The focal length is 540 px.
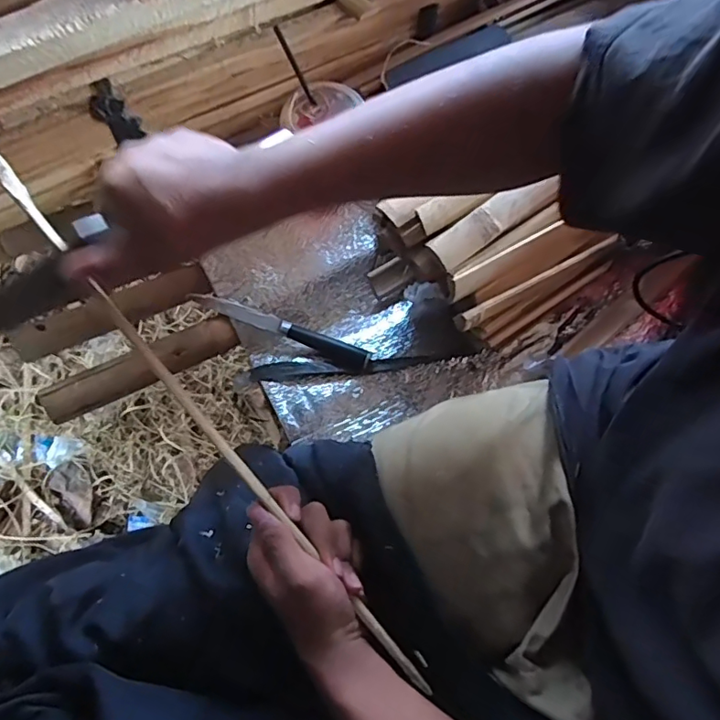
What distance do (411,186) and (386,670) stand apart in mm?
344

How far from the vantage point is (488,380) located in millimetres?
626

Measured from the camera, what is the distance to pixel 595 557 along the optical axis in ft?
1.20

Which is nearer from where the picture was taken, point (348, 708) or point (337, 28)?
point (348, 708)

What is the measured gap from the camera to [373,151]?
0.37m

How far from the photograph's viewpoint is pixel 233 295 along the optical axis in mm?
639

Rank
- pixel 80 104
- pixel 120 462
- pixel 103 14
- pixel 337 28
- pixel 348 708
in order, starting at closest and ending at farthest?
1. pixel 348 708
2. pixel 103 14
3. pixel 80 104
4. pixel 337 28
5. pixel 120 462

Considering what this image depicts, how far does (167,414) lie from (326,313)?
0.57 meters

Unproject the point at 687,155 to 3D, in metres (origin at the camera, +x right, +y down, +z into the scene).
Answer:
(0.160, -0.100, 0.284)

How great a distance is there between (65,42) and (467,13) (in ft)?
1.56

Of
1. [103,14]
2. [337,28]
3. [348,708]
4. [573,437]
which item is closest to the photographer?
[348,708]

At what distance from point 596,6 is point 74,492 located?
3.683 ft

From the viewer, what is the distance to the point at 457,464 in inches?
16.75

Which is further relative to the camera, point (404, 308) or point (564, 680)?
point (404, 308)

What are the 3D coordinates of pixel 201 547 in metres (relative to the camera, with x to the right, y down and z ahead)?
(-0.147, 0.173, 0.483)

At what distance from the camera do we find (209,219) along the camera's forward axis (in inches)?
14.19

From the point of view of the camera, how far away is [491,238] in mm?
523

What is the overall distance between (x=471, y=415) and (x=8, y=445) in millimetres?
995

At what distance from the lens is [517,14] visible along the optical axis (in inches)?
28.01

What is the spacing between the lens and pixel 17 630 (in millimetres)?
505

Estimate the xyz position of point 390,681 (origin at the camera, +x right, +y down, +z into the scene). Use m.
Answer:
(0.021, 0.226, 0.370)

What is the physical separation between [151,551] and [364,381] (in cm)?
28.7

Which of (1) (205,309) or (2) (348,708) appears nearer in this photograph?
(2) (348,708)
